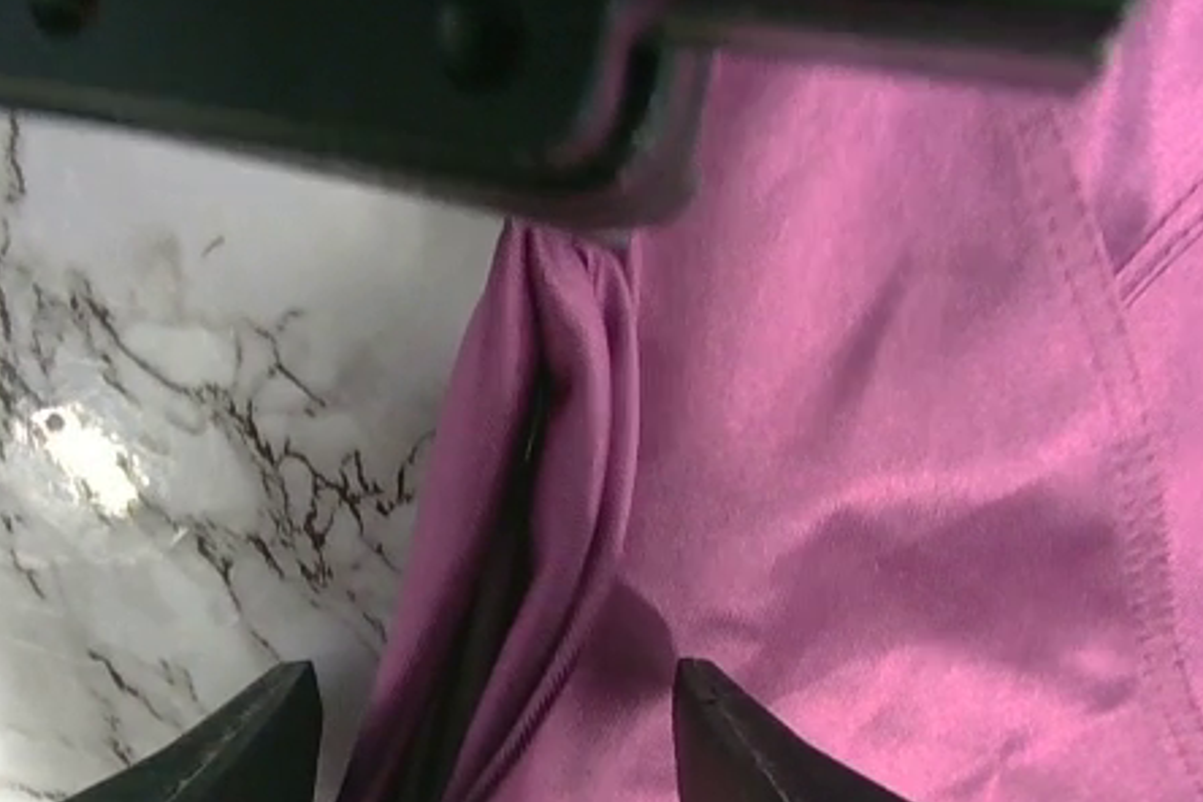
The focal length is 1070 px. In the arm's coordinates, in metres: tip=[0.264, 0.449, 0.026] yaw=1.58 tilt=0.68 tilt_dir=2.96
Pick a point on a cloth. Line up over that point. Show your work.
Cloth: at (976, 432)
Spot straight below the gripper: (490, 682)
Error right in the picture ≈ 0.074 m
Error up in the picture ≈ 0.033 m
Picture right, in the arm's axes = (cos(yaw), sin(yaw)) = (cos(1.58), sin(1.58)) = (-0.009, 1.000)
Picture up, in the arm's axes = (-sin(yaw), cos(yaw)) = (-1.000, -0.009)
Move = error right · picture right + error up · picture up = 0.074 · (-0.009, 1.000) + 0.033 · (-1.000, -0.009) = (-0.034, 0.074) m
New position = tip + move = (0.264, 0.449) + (-0.034, 0.074) = (0.230, 0.523) m
Length of the move = √((-0.034)² + 0.074²) = 0.081 m
Lined up before moving (within 0.02 m)? 0.081 ≥ 0.02, so no
